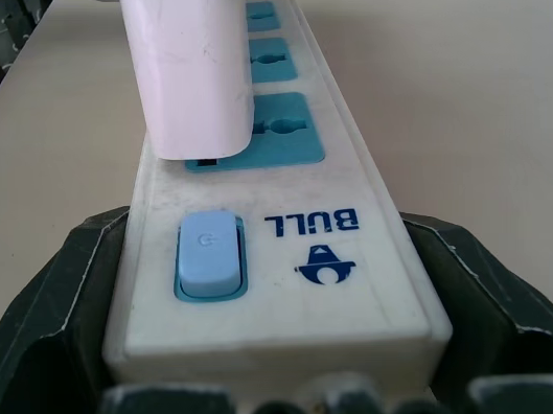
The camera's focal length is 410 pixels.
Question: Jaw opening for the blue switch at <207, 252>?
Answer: 11 mm.

